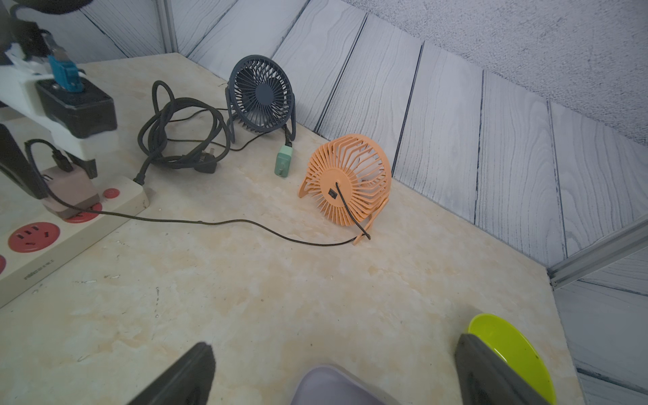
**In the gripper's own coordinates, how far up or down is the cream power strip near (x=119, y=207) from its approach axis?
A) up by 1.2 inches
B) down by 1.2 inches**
B) down by 1.2 inches

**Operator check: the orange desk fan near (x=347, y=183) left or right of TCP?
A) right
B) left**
A) right

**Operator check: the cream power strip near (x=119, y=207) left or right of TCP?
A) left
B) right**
A) left

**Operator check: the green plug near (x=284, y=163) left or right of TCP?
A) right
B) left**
B) left

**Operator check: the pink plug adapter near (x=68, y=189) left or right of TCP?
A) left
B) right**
A) left

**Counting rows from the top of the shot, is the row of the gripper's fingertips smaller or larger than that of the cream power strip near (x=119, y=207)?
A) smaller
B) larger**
B) larger

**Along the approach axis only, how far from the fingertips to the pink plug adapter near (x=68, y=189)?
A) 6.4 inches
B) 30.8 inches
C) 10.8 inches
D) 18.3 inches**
A) 6.4 inches

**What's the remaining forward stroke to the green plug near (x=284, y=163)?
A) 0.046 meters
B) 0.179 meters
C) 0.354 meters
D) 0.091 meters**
C) 0.354 meters

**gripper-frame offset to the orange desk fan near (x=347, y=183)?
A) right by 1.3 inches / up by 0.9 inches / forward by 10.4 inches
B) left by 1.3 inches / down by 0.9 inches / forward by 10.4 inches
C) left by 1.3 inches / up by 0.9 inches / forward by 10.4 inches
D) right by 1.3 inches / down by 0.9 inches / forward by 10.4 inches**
D) right by 1.3 inches / down by 0.9 inches / forward by 10.4 inches

